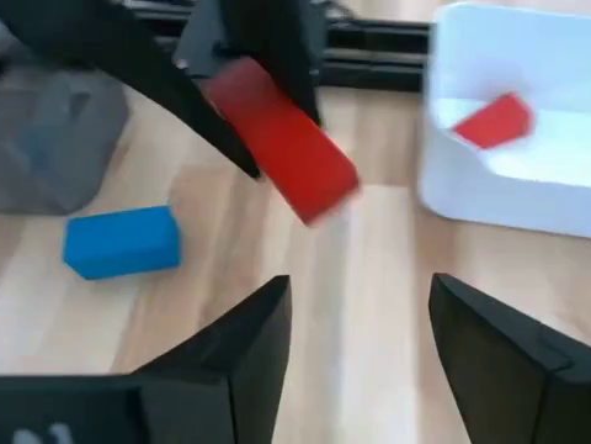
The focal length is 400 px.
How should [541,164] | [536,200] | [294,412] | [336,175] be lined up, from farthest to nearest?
[541,164] > [536,200] > [294,412] > [336,175]

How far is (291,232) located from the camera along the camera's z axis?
277mm

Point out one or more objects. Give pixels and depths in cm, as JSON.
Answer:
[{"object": "grey tray", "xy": [25, 136], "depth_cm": 23.1}, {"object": "blue block", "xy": [122, 241], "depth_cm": 24.5}, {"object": "held red block", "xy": [282, 139], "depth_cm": 14.9}, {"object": "white tray", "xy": [565, 136], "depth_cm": 31.2}]

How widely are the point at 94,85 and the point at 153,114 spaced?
0.212 ft

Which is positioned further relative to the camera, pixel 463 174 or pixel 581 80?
pixel 581 80

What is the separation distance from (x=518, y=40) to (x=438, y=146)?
0.439ft

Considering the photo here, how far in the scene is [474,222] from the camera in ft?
0.901

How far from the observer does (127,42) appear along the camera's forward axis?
0.396 feet

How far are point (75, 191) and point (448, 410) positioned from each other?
0.272 metres

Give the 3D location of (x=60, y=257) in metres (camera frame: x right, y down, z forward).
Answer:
(-0.154, 0.023, 0.275)

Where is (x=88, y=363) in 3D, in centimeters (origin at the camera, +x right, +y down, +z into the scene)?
(-11.8, 8.1, 23.7)

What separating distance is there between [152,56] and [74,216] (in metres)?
0.204

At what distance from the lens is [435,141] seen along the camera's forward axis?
238 millimetres

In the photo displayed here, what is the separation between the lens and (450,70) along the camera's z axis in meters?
0.312

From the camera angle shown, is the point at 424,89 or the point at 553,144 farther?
the point at 424,89

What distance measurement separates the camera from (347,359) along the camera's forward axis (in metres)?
0.230

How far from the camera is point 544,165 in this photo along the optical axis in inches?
11.68

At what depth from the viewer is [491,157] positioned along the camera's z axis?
303 mm
